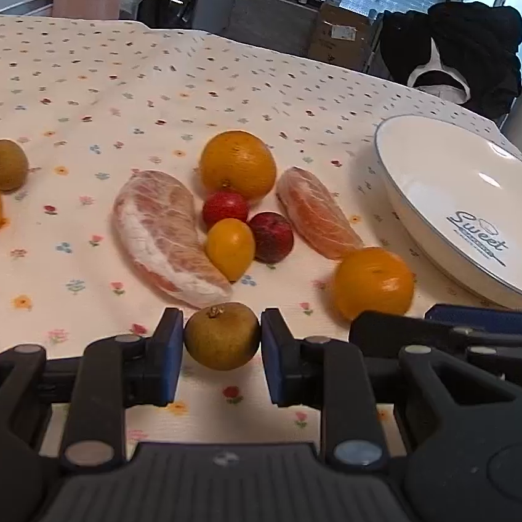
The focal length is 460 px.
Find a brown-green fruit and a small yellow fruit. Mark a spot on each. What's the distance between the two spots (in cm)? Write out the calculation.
Brown-green fruit: pixel (220, 333), depth ≈ 13.5 cm
Small yellow fruit: pixel (230, 245), depth ≈ 21.2 cm
Gap in the image plane ≈ 2.1 cm
Depth gap = 21.2 − 13.5 = 7.7 cm
Distance = √(gap in the image plane² + depth gap²) = √(2.1² + 7.7²) = 8.0 cm
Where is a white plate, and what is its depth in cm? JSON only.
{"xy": [483, 214], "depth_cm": 32.1}
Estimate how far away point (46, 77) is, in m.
0.34
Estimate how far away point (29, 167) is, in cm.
24.6
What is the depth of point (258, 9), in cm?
261.8
